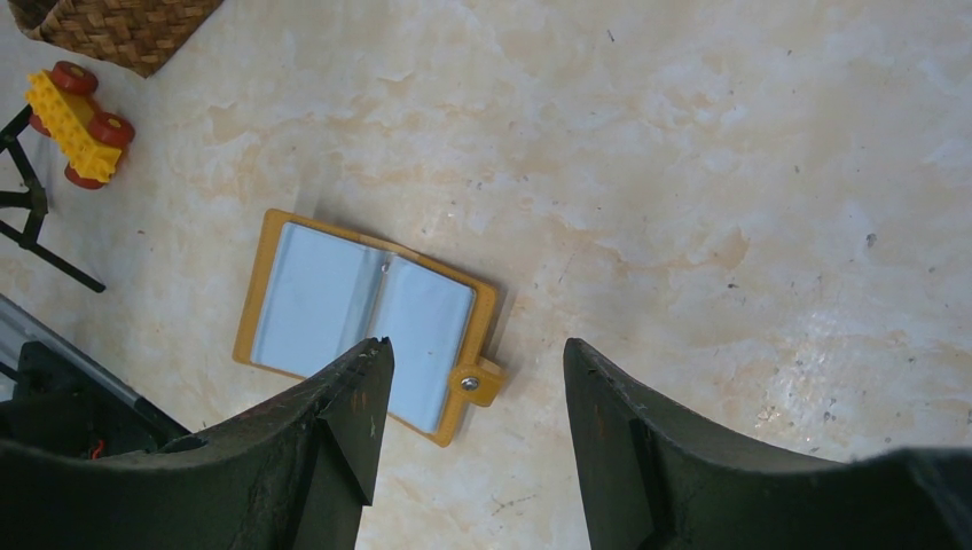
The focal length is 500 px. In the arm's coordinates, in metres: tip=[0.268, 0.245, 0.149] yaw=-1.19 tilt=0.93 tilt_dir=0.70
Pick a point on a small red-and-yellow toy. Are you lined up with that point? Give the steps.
Small red-and-yellow toy: at (92, 134)
Going straight down, the gripper lands at: (571, 315)
Error right in the image: about -0.372 m
Error up in the image: about 0.131 m
Image right, in the arm's axes = (cos(yaw), sin(yaw)) = (cos(-1.19), sin(-1.19)) = (0.372, -0.928)
Image up, in the arm's axes = (-sin(yaw), cos(yaw)) = (0.928, 0.372)
Move = error right * image right + error up * image up = -0.372 * (0.372, -0.928) + 0.131 * (0.928, 0.372) = (-0.017, 0.394) m
New position = tip + move = (0.268, 0.245) + (-0.017, 0.394) = (0.251, 0.639) m
Length of the move = sqrt((-0.017)^2 + 0.394^2) = 0.394 m
Lined up (within 0.02 m)? 0.394 >= 0.02, so no
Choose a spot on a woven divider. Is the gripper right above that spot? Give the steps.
Woven divider: at (130, 33)
Going straight down, the gripper lands at: (571, 315)
Error right in the image: about -0.303 m
Error up in the image: about 0.190 m
Image right, in the arm's axes = (cos(yaw), sin(yaw)) = (cos(-1.19), sin(-1.19)) = (0.372, -0.928)
Image up, in the arm's axes = (-sin(yaw), cos(yaw)) = (0.928, 0.372)
Move = error right * image right + error up * image up = -0.303 * (0.372, -0.928) + 0.190 * (0.928, 0.372) = (0.064, 0.352) m
New position = tip + move = (0.268, 0.245) + (0.064, 0.352) = (0.332, 0.597) m
Length of the move = sqrt(0.064^2 + 0.352^2) = 0.358 m
Lined up (within 0.02 m)? 0.358 >= 0.02, so no
